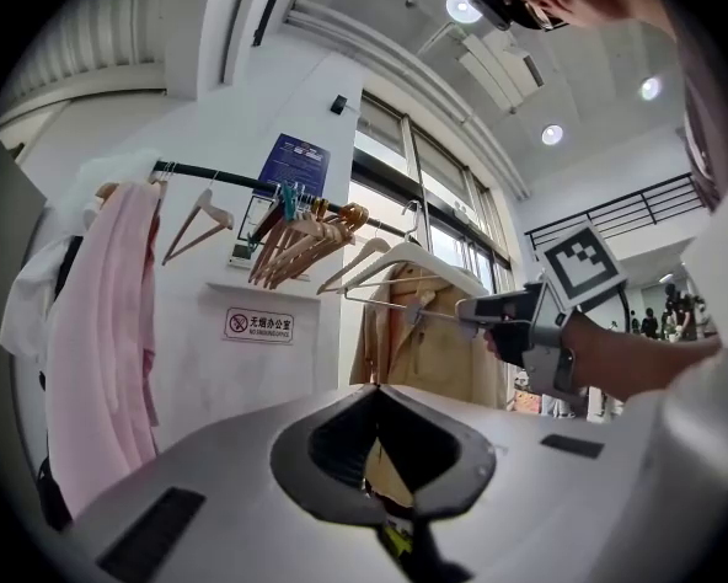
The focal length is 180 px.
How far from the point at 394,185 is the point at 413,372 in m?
1.713

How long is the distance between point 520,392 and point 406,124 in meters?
4.589

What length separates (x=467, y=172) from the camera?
10.618 feet

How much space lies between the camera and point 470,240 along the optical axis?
2.241 meters

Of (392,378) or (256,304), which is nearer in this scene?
(392,378)

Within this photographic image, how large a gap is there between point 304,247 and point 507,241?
425.0 centimetres

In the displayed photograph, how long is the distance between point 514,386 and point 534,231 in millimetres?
3612

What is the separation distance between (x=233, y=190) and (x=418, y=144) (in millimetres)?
3158

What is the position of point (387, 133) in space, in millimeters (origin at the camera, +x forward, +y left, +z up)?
(2320, -335, 2419)

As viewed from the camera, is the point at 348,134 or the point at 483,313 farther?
the point at 348,134

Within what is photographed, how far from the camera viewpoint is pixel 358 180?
5.049 ft

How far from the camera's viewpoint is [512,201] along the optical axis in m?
3.590

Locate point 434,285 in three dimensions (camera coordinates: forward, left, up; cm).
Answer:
(47.9, -19.0, 1.5)

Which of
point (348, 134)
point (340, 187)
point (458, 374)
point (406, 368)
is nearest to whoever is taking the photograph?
point (458, 374)

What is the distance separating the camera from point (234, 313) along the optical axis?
60.0 centimetres

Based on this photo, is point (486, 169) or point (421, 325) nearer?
point (421, 325)

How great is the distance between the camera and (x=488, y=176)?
330.5 centimetres

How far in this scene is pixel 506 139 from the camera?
2.879 metres

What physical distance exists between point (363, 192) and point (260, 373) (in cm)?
157.0

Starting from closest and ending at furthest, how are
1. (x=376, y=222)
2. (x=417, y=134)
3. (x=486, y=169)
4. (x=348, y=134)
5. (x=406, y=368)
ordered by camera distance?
(x=406, y=368), (x=376, y=222), (x=348, y=134), (x=417, y=134), (x=486, y=169)

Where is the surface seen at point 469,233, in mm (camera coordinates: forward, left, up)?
(2189, -1387, 784)

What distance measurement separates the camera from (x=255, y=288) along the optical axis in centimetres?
63.6

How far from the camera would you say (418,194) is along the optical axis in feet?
5.807
